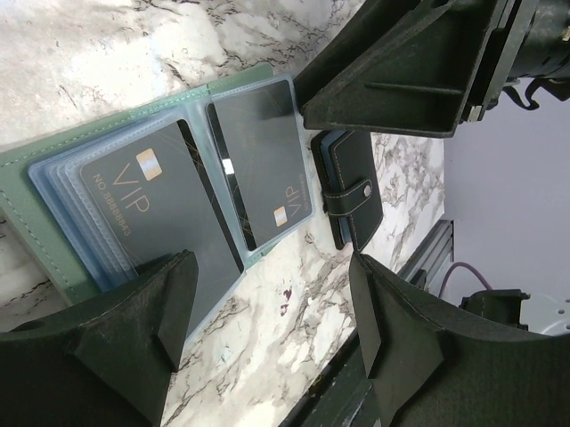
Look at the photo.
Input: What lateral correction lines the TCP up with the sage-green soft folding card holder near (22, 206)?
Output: Left 0.078 metres.
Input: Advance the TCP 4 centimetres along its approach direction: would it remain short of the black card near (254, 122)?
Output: Yes.
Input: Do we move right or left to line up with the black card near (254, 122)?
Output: Left.
